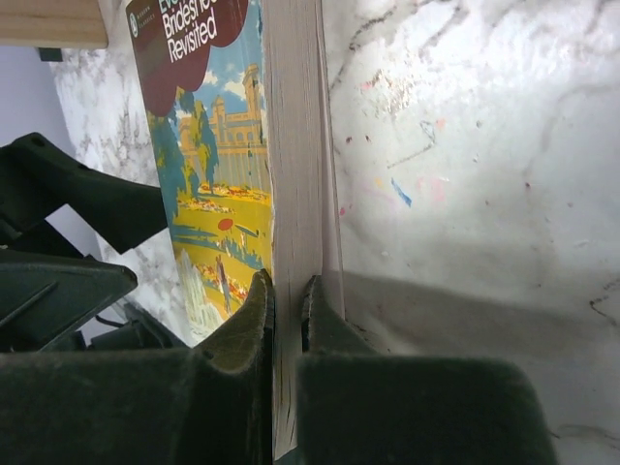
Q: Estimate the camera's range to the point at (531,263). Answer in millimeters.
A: 93
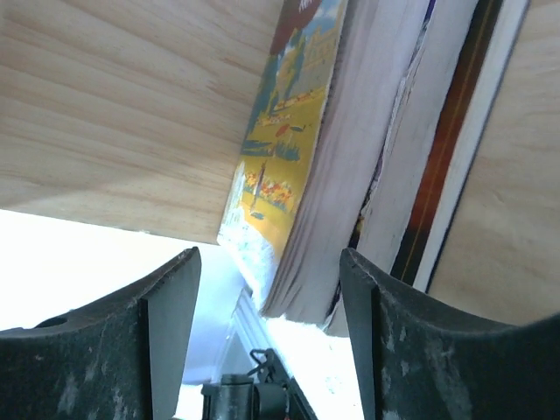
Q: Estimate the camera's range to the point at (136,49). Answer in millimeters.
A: 213
